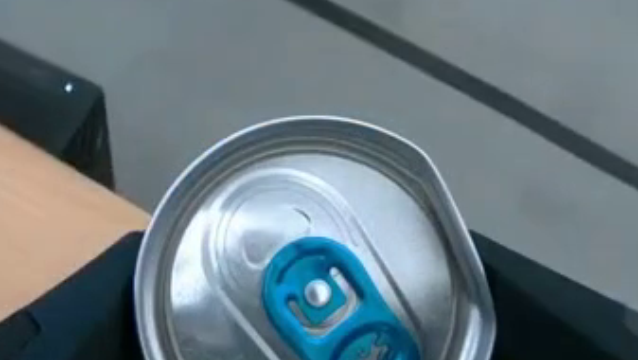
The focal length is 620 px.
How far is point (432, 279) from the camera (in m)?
0.092
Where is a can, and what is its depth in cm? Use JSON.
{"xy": [315, 304], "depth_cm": 8.8}
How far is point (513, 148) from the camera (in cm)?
156.3
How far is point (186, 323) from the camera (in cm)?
8.8
